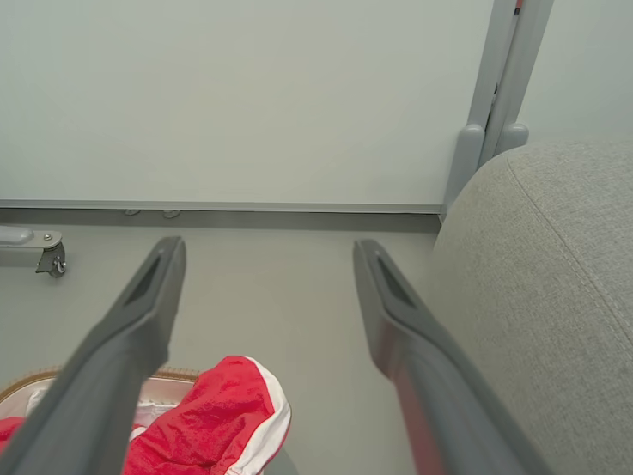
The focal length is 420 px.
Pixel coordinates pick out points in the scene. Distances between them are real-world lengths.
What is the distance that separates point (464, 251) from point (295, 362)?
0.320 metres

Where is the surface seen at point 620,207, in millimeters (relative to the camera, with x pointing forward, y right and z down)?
(348, 230, -23)

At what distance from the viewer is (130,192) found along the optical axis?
830 mm

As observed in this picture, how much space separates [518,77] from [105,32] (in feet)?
2.154

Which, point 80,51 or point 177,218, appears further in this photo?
point 177,218

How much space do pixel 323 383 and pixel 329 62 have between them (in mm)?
496

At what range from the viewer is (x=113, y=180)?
81.3 cm

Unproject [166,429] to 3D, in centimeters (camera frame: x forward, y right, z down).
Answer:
(42.1, -15.8, 20.4)

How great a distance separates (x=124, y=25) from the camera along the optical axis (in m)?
0.638

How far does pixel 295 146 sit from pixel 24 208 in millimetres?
668

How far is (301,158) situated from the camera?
0.778 meters

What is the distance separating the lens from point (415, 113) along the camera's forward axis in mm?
728

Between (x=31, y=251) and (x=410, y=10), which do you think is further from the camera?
(x=31, y=251)

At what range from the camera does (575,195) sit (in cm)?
37.3

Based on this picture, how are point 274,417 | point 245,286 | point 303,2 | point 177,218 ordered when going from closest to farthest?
point 274,417
point 303,2
point 245,286
point 177,218

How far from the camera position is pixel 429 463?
0.068m

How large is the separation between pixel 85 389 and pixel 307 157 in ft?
2.413

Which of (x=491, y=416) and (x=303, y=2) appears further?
(x=303, y=2)

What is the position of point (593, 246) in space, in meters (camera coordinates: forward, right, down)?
(0.330, 0.200, 0.007)

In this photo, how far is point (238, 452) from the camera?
35.0 centimetres

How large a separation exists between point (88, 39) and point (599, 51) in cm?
78.8

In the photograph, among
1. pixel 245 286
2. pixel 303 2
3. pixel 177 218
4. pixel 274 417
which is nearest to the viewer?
pixel 274 417

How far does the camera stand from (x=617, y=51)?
0.663 m
